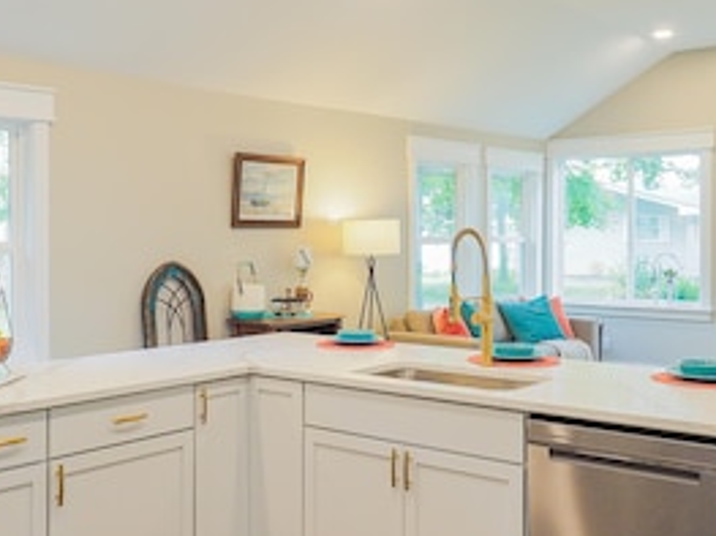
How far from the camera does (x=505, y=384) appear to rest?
120 inches

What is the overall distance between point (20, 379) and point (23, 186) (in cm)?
209

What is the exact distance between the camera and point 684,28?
720 cm

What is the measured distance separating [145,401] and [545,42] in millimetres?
4881

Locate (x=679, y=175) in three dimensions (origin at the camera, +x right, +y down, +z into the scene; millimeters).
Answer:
(2734, -776, 8265)

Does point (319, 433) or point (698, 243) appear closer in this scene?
point (319, 433)

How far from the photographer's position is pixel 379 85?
21.6 feet

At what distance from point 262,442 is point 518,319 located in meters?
4.33

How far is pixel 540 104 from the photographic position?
809cm

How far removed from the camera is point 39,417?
2.69 m

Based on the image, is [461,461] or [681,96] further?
[681,96]

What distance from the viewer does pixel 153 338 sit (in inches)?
208

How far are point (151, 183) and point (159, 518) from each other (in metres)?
2.67

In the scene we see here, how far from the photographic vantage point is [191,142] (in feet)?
18.2

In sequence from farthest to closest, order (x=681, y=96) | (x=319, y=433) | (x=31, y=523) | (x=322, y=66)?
(x=681, y=96) > (x=322, y=66) > (x=319, y=433) > (x=31, y=523)

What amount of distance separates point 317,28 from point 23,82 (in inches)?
66.9

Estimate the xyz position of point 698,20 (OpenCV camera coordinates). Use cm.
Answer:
(240, -174, 692)

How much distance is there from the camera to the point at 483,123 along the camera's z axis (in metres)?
7.98

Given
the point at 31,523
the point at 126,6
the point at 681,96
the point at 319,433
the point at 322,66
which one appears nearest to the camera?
the point at 31,523

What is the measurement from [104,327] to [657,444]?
3.42 meters

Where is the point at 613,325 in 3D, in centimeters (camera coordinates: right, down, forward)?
(228, 52, 858)

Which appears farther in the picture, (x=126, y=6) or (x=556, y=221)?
(x=556, y=221)

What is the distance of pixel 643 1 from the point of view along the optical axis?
249 inches
